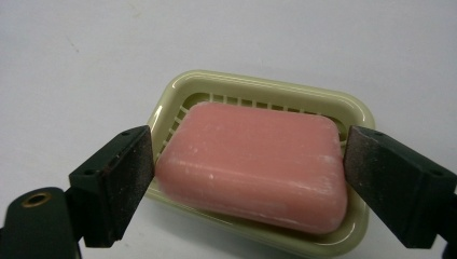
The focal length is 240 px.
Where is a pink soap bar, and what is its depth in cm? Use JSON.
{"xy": [249, 163], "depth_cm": 8.1}
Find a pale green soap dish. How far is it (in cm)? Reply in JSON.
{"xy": [197, 86], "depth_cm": 15.5}
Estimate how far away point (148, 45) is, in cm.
22.2
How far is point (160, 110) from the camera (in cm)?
14.5
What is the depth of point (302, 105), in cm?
13.9
